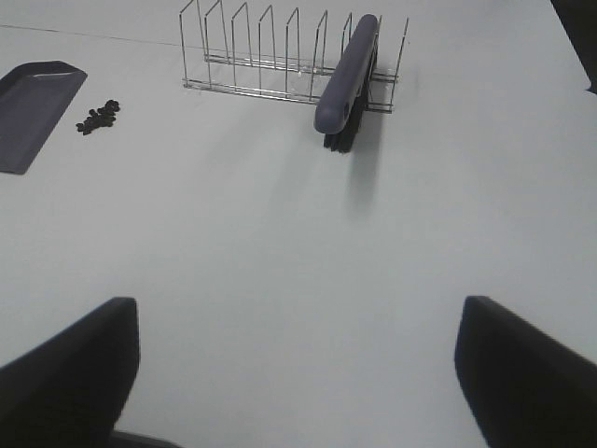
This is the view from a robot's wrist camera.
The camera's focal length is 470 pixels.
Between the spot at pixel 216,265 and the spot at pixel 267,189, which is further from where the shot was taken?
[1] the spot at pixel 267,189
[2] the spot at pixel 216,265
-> 1
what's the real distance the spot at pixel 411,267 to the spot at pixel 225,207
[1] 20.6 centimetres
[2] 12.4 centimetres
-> 1
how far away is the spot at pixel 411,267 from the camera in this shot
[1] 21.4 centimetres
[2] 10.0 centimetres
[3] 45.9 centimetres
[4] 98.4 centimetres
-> 3
